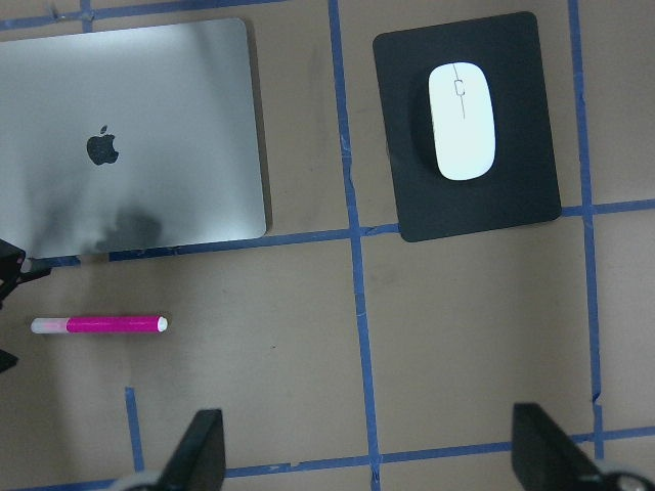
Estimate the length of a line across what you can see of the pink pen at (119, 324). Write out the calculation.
True size ≈ 13.9 cm
Edge pixels: (31, 326), (167, 323)
Size in pixels = √((167 − 31)² + (326 − 323)²) = 136 px
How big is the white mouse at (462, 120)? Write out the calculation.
True size ≈ 11.2 cm
Edge pixels: (455, 62), (469, 178)
Size in pixels = √((469 − 455)² + (178 − 62)²) = 117 px
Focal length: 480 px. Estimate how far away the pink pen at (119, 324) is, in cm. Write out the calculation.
Depth = focal length × true size / size in pixels = 480 × 13.9 / 136 = 49.1 cm
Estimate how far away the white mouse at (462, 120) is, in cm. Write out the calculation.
Depth = focal length × true size / size in pixels = 480 × 11.2 / 117 = 45.9 cm
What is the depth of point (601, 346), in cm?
49.5
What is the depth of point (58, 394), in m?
0.49
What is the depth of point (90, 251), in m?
0.48
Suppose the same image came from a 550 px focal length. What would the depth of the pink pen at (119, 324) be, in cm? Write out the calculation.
Depth = focal length × true size / size in pixels = 550 × 13.9 / 136 = 56.2 cm
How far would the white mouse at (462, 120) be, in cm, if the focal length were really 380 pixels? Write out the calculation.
Depth = focal length × true size / size in pixels = 380 × 11.2 / 117 = 36.4 cm
